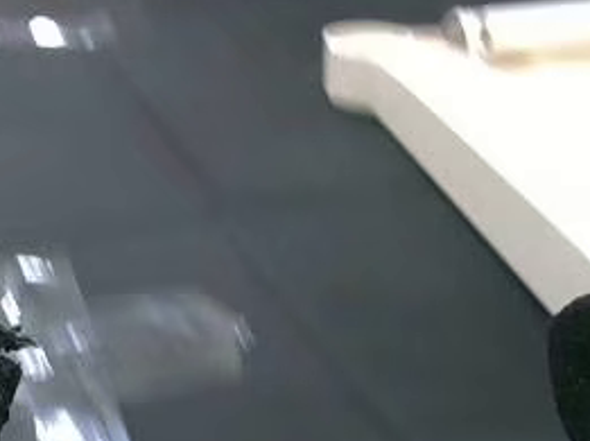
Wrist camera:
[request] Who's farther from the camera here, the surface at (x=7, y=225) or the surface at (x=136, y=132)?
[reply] The surface at (x=136, y=132).
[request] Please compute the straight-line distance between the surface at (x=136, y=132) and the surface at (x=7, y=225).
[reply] 12cm.
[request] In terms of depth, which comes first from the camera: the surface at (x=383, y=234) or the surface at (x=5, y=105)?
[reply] The surface at (x=383, y=234).
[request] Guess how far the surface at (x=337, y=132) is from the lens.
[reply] 51cm.
